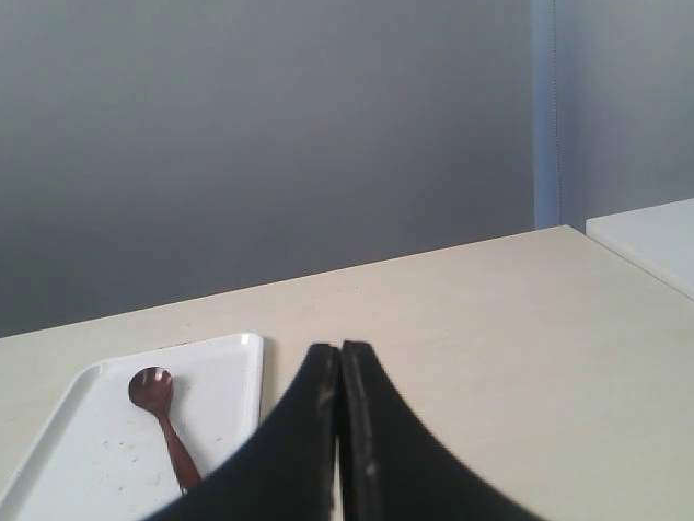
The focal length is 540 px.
Measured from the camera, the point at (498,130) sits behind the point at (511,362) by 49.7 cm.
The distance between the lens and the point at (171,474) is 41.4 cm.
The segment joining the point at (41,56) and the point at (498,130) has a length of 75.0 cm.
The point at (597,37) has a depth from the camera of 79.9 cm.
The camera is separated from the point at (264,193) by 94.5 cm.
The distance from the point at (511,362) to the point at (397,37) is 60.5 cm.
The camera depth at the point at (397,37) is 86.6 cm.
The distance from the point at (171,474) to the point at (597,37) is 80.2 cm.
